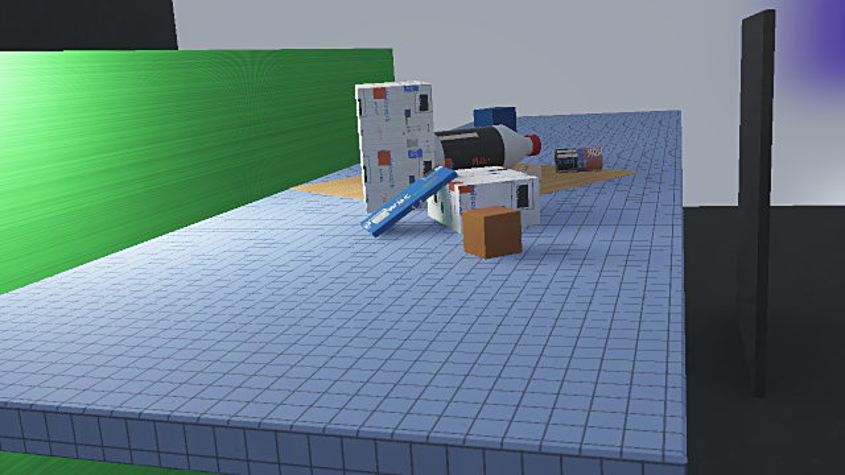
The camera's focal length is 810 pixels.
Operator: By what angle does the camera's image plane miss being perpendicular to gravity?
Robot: Approx. 78 degrees.
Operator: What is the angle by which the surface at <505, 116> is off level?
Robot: Approx. 89 degrees.
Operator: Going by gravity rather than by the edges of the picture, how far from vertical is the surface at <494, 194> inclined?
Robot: Approx. 0 degrees.
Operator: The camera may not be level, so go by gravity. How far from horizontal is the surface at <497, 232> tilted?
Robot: Approx. 90 degrees.
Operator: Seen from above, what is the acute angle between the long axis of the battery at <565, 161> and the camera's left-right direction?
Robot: Approx. 1 degree.
